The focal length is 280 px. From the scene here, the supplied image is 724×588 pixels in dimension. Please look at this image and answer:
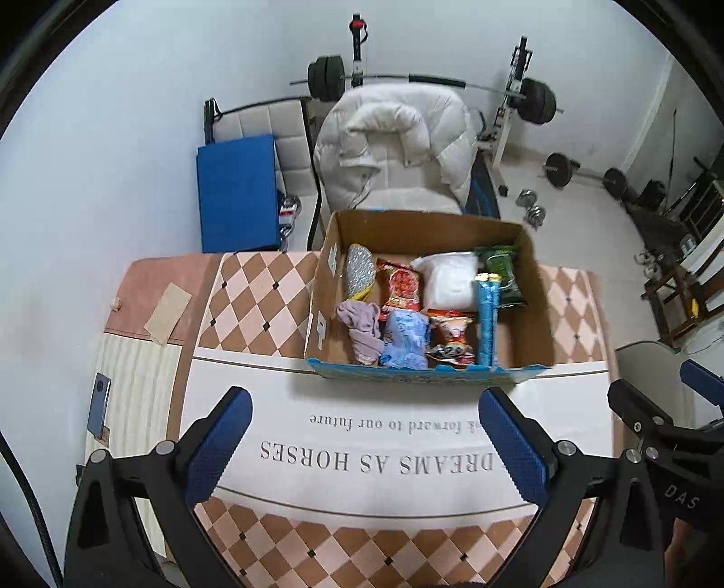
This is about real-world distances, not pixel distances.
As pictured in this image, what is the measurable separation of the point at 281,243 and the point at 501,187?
1578 millimetres

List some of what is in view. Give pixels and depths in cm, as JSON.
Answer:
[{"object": "open cardboard box", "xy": [530, 312], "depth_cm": 41.1}, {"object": "silver-yellow sponge", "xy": [360, 274], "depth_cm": 48.4}, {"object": "blue mat", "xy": [238, 192], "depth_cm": 90.1}, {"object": "pale blue pack", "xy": [407, 342], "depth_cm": 41.5}, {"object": "white jacket", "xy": [398, 149], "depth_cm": 94.7}, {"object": "long blue packet", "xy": [489, 321], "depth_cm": 41.0}]

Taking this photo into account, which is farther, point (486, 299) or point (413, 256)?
point (413, 256)

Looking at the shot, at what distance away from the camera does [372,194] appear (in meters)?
1.077

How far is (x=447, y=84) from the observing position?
123.8cm

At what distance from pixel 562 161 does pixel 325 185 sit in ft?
6.298

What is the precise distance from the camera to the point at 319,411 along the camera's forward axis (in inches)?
16.78

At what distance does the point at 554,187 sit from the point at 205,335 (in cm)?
253.0

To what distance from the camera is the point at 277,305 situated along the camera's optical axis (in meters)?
0.520

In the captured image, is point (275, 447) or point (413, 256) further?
point (413, 256)

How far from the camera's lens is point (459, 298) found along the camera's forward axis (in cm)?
44.0

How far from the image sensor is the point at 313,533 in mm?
326

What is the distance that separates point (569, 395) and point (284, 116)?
1198 millimetres

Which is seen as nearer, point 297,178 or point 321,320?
point 321,320

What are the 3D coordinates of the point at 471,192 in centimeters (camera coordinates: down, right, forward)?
(-68.7, 64.8, 148.5)

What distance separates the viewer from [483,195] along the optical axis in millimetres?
1474

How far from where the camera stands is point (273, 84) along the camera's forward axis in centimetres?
122.8

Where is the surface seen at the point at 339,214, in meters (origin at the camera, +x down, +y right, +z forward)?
(-0.160, -0.042, 0.468)
